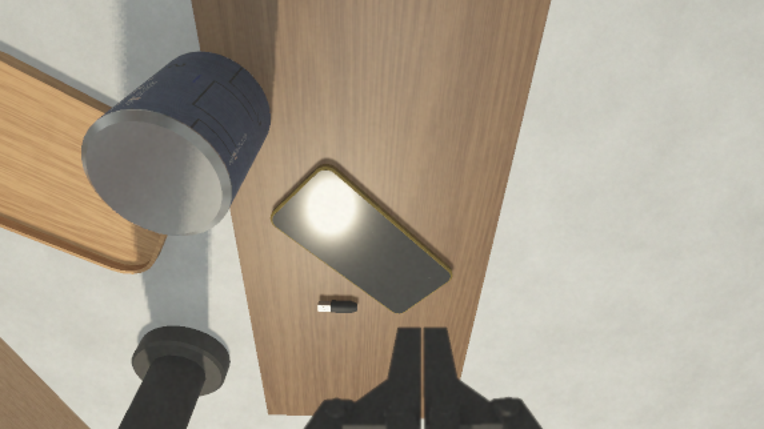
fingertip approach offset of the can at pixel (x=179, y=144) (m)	0.131
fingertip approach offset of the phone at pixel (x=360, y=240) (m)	0.237
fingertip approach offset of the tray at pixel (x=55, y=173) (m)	0.237
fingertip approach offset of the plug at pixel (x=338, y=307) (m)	0.235
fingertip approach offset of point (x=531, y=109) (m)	0.250
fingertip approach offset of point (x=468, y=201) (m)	0.248
